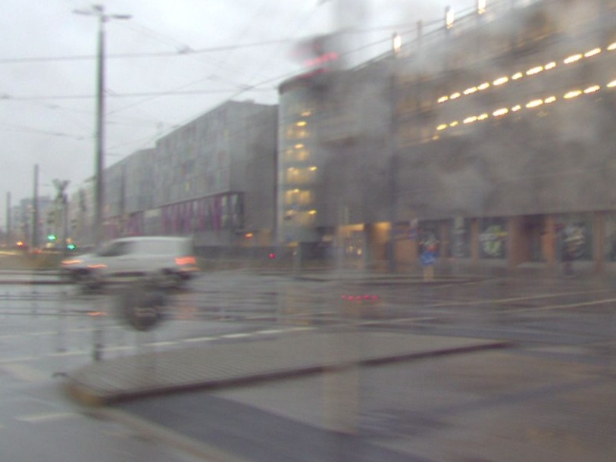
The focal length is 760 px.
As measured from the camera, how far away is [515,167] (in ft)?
209

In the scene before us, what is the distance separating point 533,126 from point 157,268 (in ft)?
139

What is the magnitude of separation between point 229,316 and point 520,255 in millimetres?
51871

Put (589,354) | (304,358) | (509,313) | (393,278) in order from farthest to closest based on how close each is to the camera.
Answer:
(393,278) → (509,313) → (589,354) → (304,358)

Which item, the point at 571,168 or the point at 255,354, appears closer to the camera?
the point at 255,354

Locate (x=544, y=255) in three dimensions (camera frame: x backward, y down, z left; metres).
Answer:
(-63.40, 2.08, -20.53)

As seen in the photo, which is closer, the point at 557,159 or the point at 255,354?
the point at 255,354

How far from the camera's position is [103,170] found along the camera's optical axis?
38.2 metres

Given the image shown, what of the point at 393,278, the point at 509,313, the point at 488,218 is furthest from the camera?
the point at 488,218

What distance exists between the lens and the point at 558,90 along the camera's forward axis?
6411cm

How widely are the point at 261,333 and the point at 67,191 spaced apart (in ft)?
92.4

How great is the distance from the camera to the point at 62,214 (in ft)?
127

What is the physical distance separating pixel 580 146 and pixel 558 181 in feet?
10.9

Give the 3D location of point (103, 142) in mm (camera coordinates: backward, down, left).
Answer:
(-38145, -4119, 9688)

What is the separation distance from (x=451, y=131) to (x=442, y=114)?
3233mm

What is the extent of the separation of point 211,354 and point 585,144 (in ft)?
169

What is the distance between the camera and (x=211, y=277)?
28.0 m

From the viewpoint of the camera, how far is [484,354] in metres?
9.87

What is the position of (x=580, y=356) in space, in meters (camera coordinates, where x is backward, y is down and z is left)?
(-9.35, 1.57, -3.51)

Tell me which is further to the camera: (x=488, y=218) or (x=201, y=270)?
(x=488, y=218)

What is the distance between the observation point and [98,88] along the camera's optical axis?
125 feet

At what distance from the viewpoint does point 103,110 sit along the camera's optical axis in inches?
1502

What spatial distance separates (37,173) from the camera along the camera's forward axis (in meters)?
78.9
